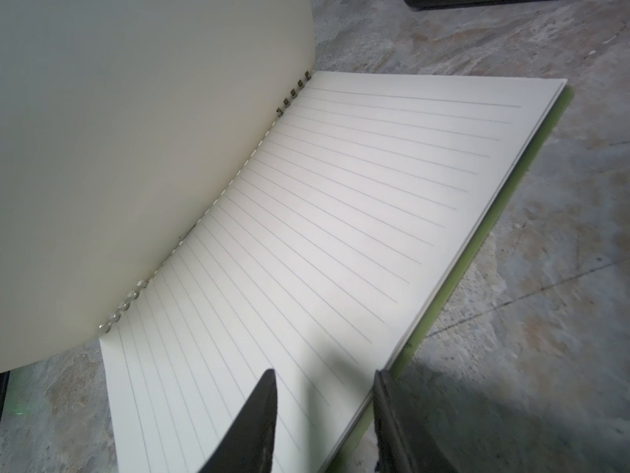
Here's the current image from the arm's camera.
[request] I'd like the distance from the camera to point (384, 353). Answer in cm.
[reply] 10.7 centimetres
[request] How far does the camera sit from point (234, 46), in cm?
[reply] 15.4 centimetres
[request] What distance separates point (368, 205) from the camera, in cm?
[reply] 13.9 centimetres
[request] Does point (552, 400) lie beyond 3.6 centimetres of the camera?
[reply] Yep
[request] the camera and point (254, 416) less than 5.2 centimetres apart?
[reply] Nope
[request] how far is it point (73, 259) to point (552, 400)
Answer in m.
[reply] 0.216 metres
